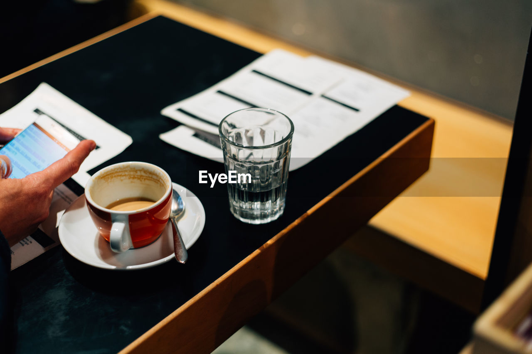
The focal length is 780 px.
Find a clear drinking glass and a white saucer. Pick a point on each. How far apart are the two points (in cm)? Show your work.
Clear drinking glass: pixel (257, 160), depth ≈ 82.9 cm
White saucer: pixel (130, 259), depth ≈ 76.2 cm
Difference in the image plane ≈ 15.6 cm
Depth difference = 82.9 - 76.2 = 6.7 cm
Distance = sqrt(difference in the image plane^2 + depth difference^2) = sqrt(15.6^2 + 6.7^2) = 17.0 cm
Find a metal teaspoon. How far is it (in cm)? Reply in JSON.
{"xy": [177, 234], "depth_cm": 76.6}
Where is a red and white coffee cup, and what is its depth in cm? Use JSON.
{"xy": [129, 189], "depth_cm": 79.7}
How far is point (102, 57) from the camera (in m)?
1.145
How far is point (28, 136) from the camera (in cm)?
85.1
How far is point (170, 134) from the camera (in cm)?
96.2
